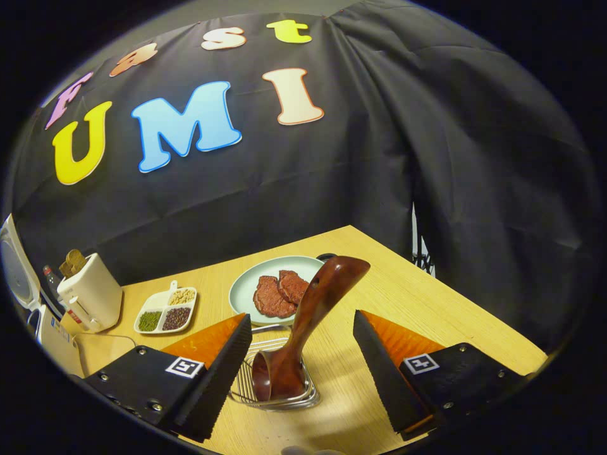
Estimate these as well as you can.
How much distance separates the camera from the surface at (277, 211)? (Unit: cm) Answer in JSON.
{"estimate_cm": 63.8}
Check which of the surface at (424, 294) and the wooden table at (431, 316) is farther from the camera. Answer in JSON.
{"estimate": "surface at (424, 294)"}
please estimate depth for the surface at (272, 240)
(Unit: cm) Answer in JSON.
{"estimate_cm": 65.4}
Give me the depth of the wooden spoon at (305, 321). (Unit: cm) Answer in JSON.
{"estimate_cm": 11.8}
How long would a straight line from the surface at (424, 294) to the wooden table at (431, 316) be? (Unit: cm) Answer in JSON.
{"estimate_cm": 5.4}
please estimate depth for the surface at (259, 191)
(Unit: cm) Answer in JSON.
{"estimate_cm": 60.7}
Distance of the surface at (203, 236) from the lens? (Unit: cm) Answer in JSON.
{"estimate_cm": 57.6}
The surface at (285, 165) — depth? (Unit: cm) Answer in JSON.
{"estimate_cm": 61.1}
